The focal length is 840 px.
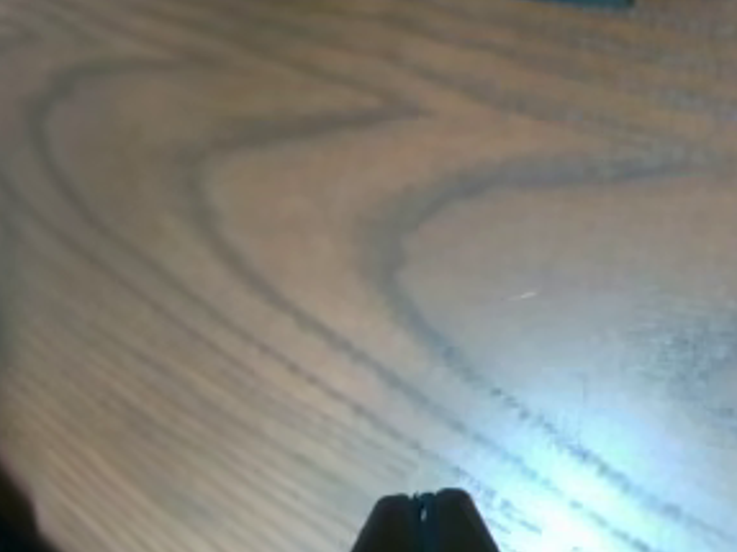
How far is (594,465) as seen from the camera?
201 mm

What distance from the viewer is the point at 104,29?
0.35 meters

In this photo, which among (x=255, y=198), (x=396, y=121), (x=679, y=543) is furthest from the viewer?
(x=255, y=198)

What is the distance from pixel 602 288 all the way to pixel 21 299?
0.884ft

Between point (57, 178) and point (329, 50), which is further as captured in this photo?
point (57, 178)

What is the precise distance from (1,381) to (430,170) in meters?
0.24

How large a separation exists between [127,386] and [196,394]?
41mm

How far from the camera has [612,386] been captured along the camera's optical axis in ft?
0.65

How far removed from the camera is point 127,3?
337 millimetres

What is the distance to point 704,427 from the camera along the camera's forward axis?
18.5 centimetres

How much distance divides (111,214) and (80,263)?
2.7cm

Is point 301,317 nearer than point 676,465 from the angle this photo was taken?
No

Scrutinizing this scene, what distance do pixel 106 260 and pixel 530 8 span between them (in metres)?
0.20

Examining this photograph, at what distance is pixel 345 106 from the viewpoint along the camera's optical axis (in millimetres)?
259

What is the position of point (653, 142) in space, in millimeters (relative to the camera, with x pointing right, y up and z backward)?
(69, 32, -196)

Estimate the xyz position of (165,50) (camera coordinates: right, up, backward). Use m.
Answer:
(-0.077, 0.086, -0.319)

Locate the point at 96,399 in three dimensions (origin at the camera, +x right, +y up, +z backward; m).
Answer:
(-0.106, -0.048, -0.333)

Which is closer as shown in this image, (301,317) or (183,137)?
(301,317)

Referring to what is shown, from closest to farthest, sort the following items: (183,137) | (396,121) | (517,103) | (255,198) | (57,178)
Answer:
(517,103) → (396,121) → (255,198) → (183,137) → (57,178)

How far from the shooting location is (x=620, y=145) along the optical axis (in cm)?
20.1

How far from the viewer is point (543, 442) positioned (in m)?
0.21

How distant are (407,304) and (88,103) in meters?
0.19

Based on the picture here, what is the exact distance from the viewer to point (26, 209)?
376mm
